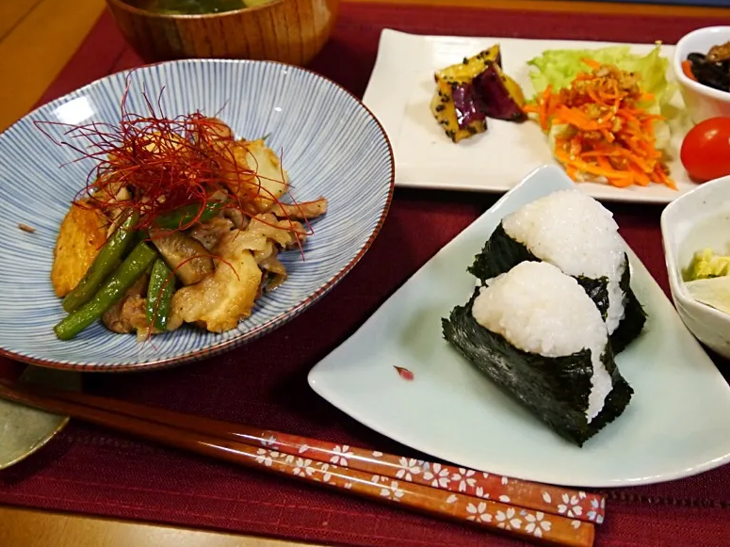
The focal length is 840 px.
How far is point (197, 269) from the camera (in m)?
0.350
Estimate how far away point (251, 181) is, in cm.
37.9
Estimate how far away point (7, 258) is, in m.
0.356
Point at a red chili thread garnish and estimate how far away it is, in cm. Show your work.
Pixel: (163, 164)
Endpoints: (37, 126), (287, 185)
Span in the image = √((287 - 37)² + (185 - 126)²) = 257 px
True span ≈ 11.6 cm
Depth = focal length · true span / span in the image = 840 · 11.6 / 257 = 37.9 cm
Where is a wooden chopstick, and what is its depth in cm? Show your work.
Pixel: (365, 460)
Endpoints: (3, 380), (601, 512)
Span in the image = √((601 - 3)² + (512 - 380)²) = 612 px
True span ≈ 22.5 cm
Depth = focal length · true span / span in the image = 840 · 22.5 / 612 = 30.9 cm
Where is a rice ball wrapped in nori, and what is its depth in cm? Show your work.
Pixel: (543, 348)
Endpoints: (482, 286), (614, 418)
Span in the image = √((614 - 482)² + (418 - 286)²) = 187 px
True span ≈ 6.9 cm
Depth = focal length · true span / span in the image = 840 · 6.9 / 187 = 31.0 cm
